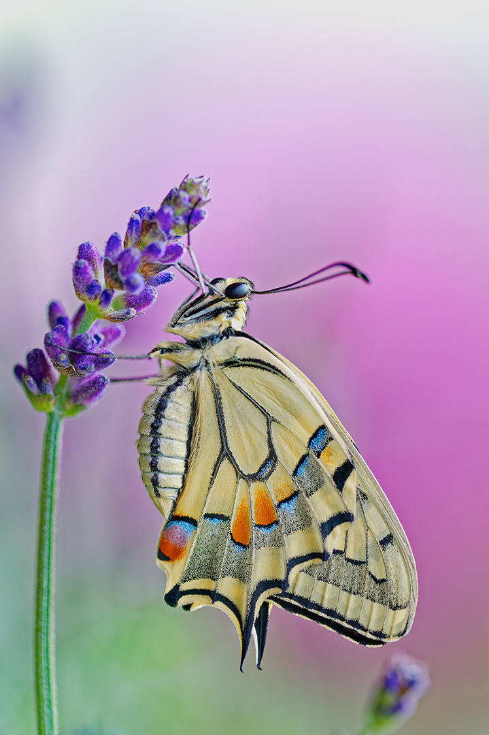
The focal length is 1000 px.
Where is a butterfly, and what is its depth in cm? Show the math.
Location: (264, 486)
Edge pixels: (173, 319), (358, 642)
Apparent size = √((358 − 173)² + (642 − 319)²) = 372 px
True size ≈ 4.2 cm
Depth = focal length × true size ÷ apparent size = 1000 × 4.2 ÷ 372 = 11.3 cm
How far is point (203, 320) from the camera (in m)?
0.113
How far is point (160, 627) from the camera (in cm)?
13.7
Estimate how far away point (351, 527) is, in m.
0.111
